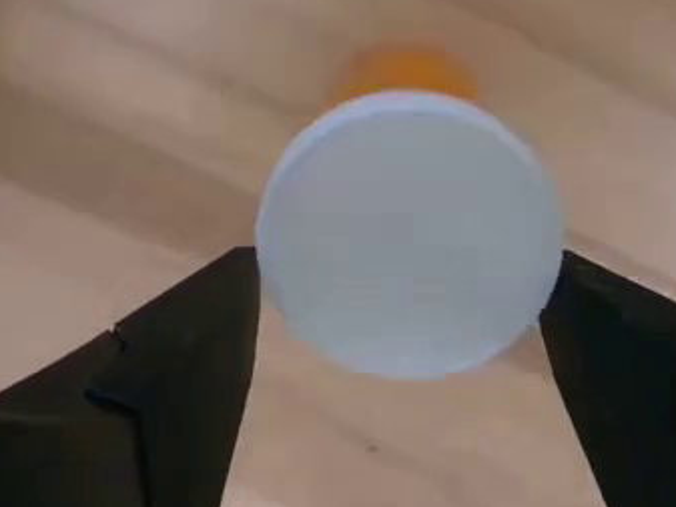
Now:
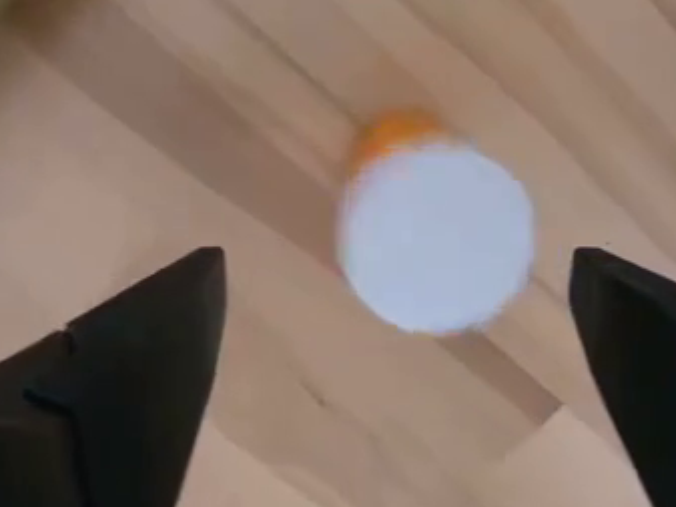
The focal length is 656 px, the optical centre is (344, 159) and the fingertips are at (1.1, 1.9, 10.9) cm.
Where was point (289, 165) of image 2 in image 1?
[235, 189]
